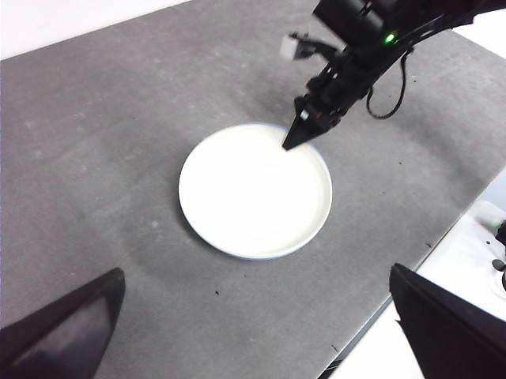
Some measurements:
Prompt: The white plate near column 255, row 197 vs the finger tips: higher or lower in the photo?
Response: Higher.

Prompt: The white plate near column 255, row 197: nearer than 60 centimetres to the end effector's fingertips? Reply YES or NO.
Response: YES.

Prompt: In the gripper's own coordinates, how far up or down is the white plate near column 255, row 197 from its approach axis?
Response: Down: 12.5 centimetres.

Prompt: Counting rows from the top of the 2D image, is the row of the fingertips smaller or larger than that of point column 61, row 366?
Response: Smaller.

